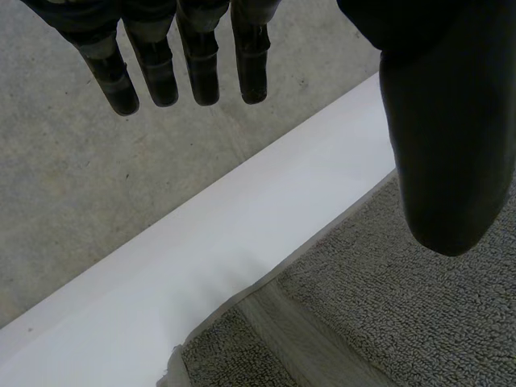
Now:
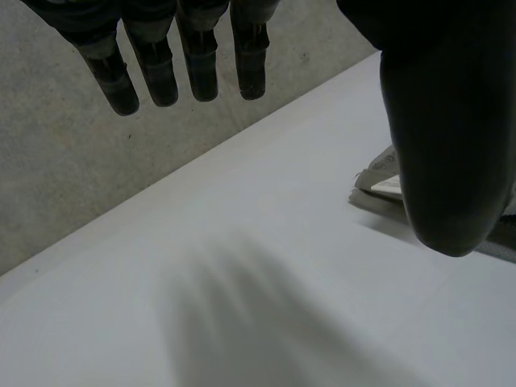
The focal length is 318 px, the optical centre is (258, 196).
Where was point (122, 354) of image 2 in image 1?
out of view
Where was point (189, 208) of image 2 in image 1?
[194, 254]
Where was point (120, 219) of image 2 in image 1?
[120, 266]
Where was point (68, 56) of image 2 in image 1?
[61, 99]
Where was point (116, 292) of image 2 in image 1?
[117, 361]
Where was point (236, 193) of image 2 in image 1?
[244, 235]
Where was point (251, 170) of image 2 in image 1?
[259, 208]
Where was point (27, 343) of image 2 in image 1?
out of view
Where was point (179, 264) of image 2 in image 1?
[187, 325]
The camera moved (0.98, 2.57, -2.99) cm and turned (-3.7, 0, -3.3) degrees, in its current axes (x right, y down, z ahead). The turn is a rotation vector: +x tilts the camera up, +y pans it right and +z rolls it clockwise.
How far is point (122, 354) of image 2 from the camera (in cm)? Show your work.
Same point in image 1: out of view, so can't triangulate
Depth ~ 25.1 cm
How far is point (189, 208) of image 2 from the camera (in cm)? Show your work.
Same point in image 1: (194, 254)
Lens distortion: small
Without the rotation = (194, 254) rotated by (3.7, 0, 3.3) degrees = (192, 229)
Shift in y = 229 - 208 = 21 px
Pixels from centre = 229 - 196 = 33 px
Depth = (focal length * move down - pixels from centre * move ahead) / shift = (318 * 2.57 - 33 * (-2.99)) / 21 = (817.26 - (-98.67)) / 21 = 915.93 / 21 = 43.6 cm
